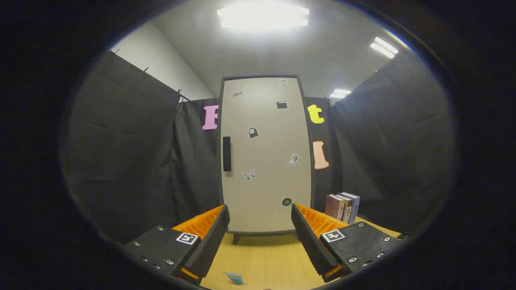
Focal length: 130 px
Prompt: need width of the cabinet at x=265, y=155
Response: About 335 millimetres.

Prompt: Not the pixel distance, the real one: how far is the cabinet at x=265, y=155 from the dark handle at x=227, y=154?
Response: About 142 millimetres.

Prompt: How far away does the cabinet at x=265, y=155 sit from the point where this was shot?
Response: About 480 millimetres.

